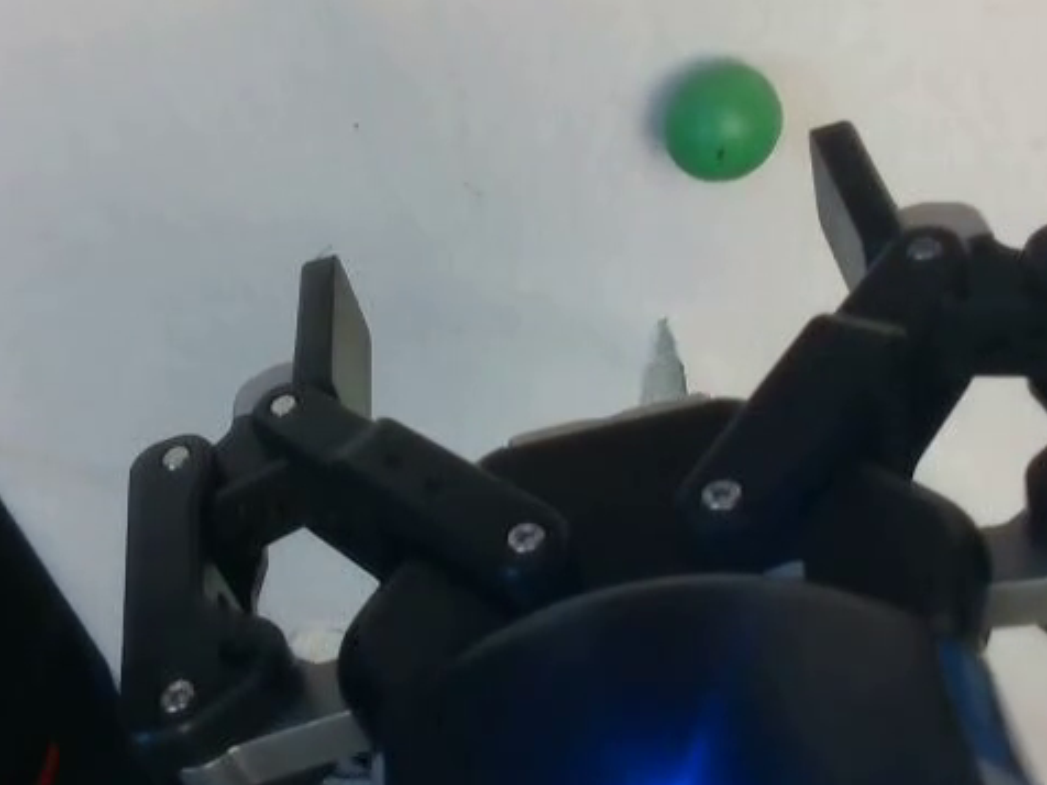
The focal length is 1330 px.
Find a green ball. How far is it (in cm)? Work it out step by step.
Location: (726, 108)
Edges: (723, 62), (723, 179)
Span in the image = 179 - 62 = 117 px
Physical span: about 4.2 cm
Distance = focal length * physical span / span in the image = 1330 * 4.2 / 117 = 47.7 cm
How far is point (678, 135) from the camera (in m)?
0.50
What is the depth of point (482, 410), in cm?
65.3
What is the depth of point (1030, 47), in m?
0.49
